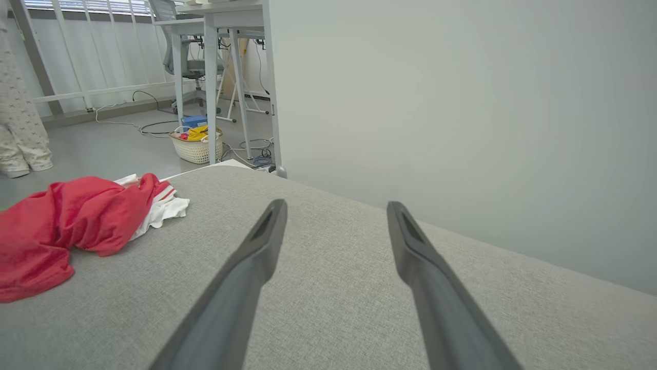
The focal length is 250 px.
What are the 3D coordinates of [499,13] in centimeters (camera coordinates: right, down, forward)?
(29.4, -29.2, 41.6)

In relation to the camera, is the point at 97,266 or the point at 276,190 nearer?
the point at 97,266

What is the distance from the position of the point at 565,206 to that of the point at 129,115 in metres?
3.345

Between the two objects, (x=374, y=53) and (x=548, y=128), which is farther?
(x=374, y=53)

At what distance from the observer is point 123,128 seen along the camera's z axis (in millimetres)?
2112

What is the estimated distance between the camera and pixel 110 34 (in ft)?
7.457

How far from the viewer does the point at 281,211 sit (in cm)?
10.1

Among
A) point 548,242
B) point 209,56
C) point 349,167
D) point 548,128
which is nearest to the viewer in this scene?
point 548,128

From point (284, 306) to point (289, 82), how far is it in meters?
0.633

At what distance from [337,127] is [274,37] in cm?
31.0

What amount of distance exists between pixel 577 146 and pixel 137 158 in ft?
6.456

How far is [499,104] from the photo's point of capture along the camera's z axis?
0.469 meters

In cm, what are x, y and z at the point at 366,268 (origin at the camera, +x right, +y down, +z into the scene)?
(4.9, 10.7, 31.7)

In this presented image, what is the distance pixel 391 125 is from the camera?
1.987ft

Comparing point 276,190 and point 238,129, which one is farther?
point 238,129

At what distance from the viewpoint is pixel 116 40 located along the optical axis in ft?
7.617

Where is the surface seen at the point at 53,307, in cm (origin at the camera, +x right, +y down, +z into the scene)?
(-31.5, 14.2, 27.1)

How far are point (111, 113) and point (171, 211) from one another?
9.370 feet

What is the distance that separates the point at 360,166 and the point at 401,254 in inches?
24.69

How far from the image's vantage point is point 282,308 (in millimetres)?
267

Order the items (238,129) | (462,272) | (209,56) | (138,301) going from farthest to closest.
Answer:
(238,129)
(209,56)
(462,272)
(138,301)

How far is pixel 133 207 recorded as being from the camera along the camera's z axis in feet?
1.141

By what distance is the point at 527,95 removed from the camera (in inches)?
17.34
